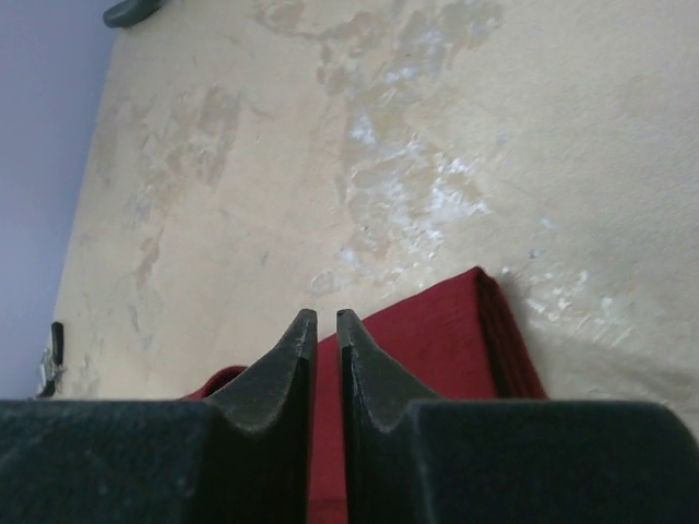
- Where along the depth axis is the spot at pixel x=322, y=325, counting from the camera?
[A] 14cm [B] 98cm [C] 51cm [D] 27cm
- D
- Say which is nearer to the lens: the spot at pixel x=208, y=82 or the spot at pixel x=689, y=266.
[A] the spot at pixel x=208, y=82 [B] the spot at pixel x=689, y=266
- B
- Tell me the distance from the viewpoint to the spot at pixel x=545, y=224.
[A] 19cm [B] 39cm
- A
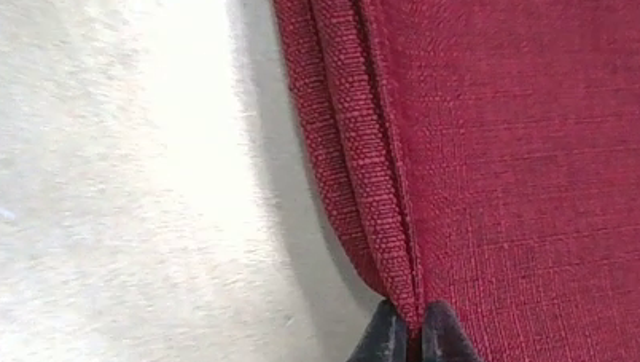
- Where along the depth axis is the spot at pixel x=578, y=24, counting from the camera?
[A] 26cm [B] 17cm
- B
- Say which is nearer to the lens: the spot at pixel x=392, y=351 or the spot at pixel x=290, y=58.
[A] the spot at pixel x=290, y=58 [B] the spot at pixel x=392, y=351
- B
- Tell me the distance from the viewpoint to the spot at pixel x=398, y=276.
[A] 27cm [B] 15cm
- B
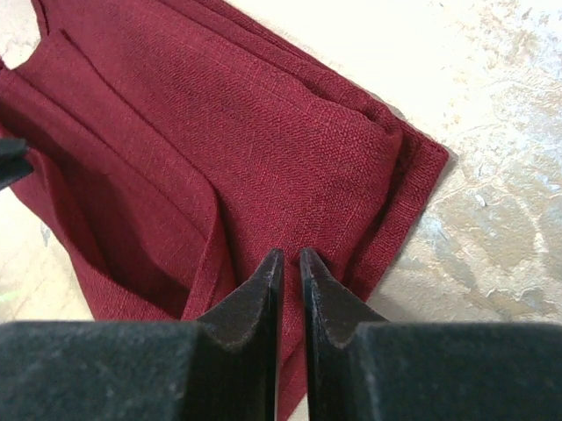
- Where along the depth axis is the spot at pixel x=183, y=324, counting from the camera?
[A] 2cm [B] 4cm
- B
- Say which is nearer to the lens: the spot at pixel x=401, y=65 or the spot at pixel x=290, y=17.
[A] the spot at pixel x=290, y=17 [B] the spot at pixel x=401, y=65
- B
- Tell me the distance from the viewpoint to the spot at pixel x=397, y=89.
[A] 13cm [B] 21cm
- A
